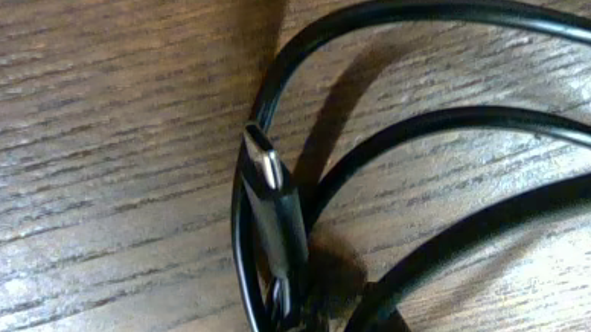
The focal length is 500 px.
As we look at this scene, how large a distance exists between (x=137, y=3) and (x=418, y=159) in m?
0.05

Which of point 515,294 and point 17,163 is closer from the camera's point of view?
point 17,163

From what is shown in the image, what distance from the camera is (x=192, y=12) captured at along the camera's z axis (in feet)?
0.23

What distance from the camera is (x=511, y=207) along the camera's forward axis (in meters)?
0.09

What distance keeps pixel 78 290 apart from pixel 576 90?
0.307 feet

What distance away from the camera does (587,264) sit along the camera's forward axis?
0.333ft

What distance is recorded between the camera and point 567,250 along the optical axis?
0.325ft

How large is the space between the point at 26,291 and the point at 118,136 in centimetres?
3.4

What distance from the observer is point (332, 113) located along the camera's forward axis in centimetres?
7.9

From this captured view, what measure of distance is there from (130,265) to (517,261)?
0.07 m

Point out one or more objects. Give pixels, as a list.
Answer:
- cords (504, 118)

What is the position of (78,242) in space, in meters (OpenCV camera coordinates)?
(-0.035, 0.012, 0.087)

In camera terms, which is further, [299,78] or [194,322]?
[194,322]

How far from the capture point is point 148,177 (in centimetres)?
8.2

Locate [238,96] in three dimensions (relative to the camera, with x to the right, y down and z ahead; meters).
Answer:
(-0.009, -0.011, 0.077)

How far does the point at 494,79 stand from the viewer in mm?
79

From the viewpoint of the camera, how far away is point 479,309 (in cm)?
10.5

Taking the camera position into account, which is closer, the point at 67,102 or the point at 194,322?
the point at 67,102
